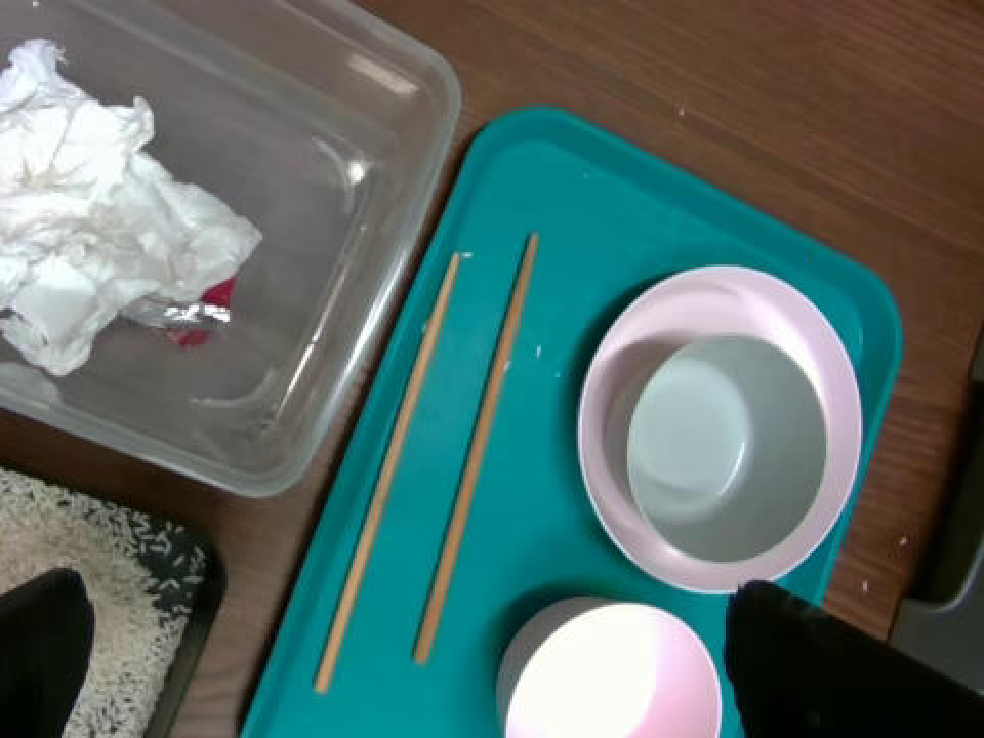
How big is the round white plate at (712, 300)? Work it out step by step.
Physical span ≈ 18.6 cm
Edge pixels: (719, 267), (719, 591)
Span in pixels = 591 − 267 = 324 px
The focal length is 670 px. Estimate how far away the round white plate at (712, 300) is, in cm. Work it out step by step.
Depth = focal length × physical span ÷ span in pixels = 670 × 18.6 ÷ 324 = 38.5 cm
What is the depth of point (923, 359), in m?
0.43
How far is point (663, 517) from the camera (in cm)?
38.0
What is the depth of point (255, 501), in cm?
34.1
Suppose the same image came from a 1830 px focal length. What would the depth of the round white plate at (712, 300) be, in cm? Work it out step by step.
Depth = focal length × physical span ÷ span in pixels = 1830 × 18.6 ÷ 324 = 105.1 cm
